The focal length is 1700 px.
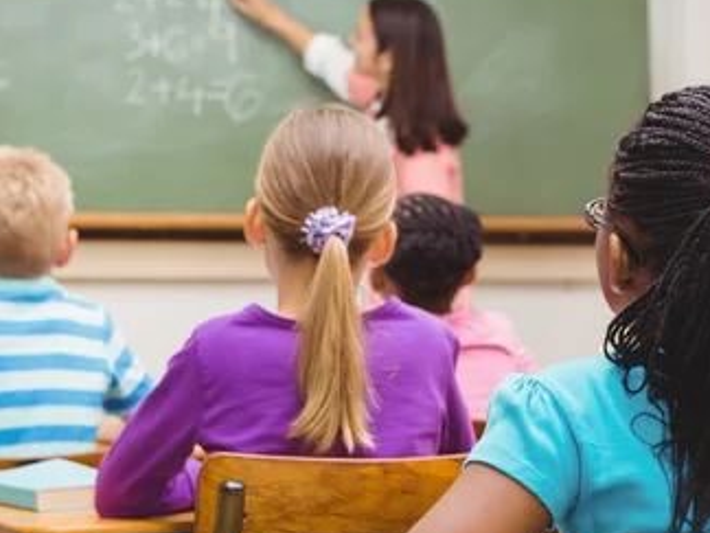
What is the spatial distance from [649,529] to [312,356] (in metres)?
0.84

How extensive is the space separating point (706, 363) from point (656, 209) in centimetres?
14

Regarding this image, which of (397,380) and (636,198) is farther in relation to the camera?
(397,380)

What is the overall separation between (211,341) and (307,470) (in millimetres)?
327

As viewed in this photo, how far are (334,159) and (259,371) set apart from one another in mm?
320

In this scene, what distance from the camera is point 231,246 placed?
15.1 ft

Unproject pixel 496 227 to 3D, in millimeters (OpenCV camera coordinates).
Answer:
(404, -113, 4860)

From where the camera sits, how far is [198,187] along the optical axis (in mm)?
4600

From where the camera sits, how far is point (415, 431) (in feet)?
7.12

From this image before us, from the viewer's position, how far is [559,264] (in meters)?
4.98

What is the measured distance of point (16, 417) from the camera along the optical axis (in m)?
2.76

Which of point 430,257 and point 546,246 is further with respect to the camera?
point 546,246

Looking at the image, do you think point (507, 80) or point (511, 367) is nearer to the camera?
point (511, 367)

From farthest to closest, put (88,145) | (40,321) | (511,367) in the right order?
1. (88,145)
2. (511,367)
3. (40,321)

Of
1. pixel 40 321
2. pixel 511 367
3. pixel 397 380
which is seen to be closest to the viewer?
pixel 397 380

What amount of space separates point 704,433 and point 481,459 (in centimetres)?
19

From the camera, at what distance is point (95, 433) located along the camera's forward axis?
2875 millimetres

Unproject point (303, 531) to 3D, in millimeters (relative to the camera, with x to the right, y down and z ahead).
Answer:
(-54, 278, 1780)

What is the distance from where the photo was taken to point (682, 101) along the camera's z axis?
4.56ft

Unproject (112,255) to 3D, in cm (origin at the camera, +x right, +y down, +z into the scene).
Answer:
(-63, -3, 449)

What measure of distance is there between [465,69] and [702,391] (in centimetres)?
367

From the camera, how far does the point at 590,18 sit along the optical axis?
5028 millimetres

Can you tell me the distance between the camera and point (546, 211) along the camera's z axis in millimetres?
4993
